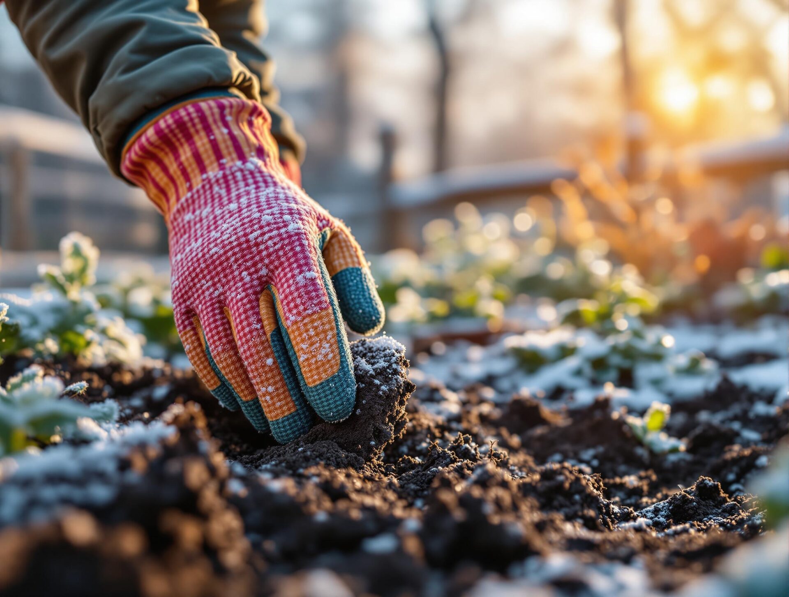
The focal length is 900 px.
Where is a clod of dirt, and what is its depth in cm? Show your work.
Location: (361, 422)
Opposite edges: (289, 469), (407, 364)
Apparent size = sqrt((407 - 289)**2 + (469 - 364)**2) = 158 px
True size ~ 9.1 cm
Distance = focal length * true size / apparent size = 900 * 9.1 / 158 = 51.8 cm
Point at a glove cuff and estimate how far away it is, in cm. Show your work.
Location: (198, 148)
Opposite edges: (124, 175), (271, 121)
Apparent size = sqrt((271 - 124)**2 + (175 - 121)**2) = 157 px
True size ~ 10.2 cm
Distance = focal length * true size / apparent size = 900 * 10.2 / 157 = 58.5 cm
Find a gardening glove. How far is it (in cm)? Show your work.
Location: (254, 266)
Opposite edges: (185, 105), (325, 420)
Apparent size = sqrt((325 - 185)**2 + (420 - 105)**2) = 345 px
True size ~ 21.2 cm
Distance = focal length * true size / apparent size = 900 * 21.2 / 345 = 55.3 cm
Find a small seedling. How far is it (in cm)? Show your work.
Location: (655, 429)
Opposite edges: (633, 415), (674, 451)
Apparent size = sqrt((674 - 633)**2 + (451 - 415)**2) = 55 px
True size ~ 3.8 cm
Distance = focal length * true size / apparent size = 900 * 3.8 / 55 = 62.2 cm
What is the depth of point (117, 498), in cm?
36.8
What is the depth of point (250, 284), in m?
0.54
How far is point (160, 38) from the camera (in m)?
0.59
